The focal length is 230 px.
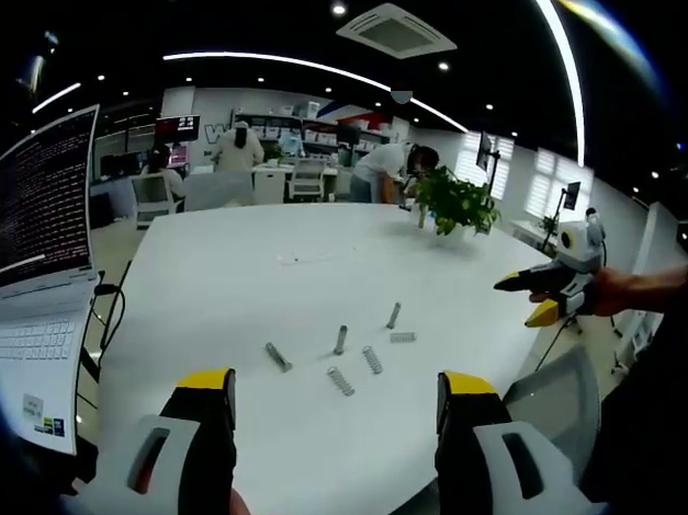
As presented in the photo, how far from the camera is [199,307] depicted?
397 mm

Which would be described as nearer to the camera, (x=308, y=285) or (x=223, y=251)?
(x=308, y=285)

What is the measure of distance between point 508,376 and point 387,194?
1.557 metres

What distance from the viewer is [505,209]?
4.558 meters

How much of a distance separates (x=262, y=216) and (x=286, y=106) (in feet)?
17.371

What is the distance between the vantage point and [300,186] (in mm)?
3060

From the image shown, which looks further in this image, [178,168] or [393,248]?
[178,168]

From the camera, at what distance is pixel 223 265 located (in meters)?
0.554

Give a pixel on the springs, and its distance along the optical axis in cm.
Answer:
[339, 380], 31.5 cm

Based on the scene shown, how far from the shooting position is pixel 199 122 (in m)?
2.309

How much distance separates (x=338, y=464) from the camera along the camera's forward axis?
194 millimetres

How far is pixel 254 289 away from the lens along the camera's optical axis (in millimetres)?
486

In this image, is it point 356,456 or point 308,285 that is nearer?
point 356,456

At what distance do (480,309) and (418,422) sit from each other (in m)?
0.401

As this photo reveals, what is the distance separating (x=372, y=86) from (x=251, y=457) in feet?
20.783

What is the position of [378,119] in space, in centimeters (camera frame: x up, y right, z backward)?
(418.9, 103.6, -611.3)

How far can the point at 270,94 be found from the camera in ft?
15.066

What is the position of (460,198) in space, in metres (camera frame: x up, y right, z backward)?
(0.233, 0.453, -0.806)
